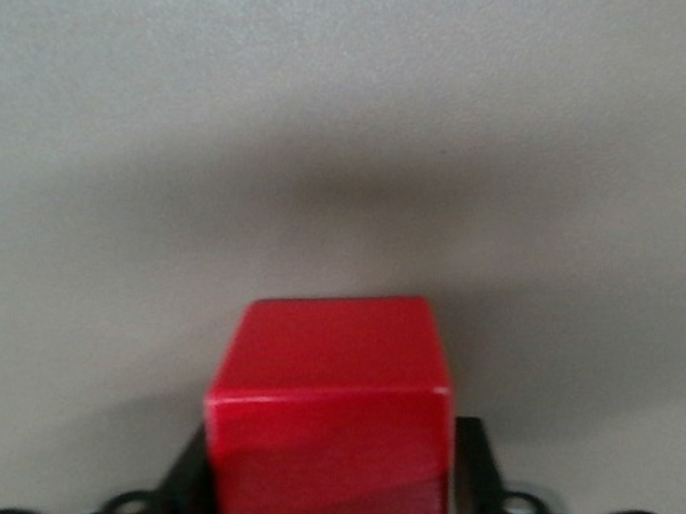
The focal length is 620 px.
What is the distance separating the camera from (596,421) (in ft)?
0.56

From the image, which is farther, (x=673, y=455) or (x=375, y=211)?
(x=673, y=455)

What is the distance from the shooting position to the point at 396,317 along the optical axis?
15.4cm

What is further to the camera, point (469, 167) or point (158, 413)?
point (158, 413)

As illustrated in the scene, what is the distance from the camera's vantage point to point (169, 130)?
0.15 m

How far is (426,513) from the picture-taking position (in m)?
0.14

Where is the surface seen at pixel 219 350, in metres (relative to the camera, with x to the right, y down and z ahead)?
(-0.032, 0.024, 0.165)

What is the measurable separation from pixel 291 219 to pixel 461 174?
43 mm

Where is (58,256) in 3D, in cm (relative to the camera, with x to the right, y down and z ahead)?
(-7.0, 0.0, 15.8)

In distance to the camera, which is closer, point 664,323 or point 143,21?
point 143,21

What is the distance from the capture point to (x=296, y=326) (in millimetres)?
151

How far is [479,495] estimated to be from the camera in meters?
0.12

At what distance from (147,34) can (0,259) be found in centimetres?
6.7

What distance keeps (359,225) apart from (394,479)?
0.193 feet

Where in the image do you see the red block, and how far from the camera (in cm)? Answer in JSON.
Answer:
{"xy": [331, 456], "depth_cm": 13.2}

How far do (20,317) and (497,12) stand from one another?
0.14 m

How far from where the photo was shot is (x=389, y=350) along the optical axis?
0.14 m

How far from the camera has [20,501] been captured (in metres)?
0.18
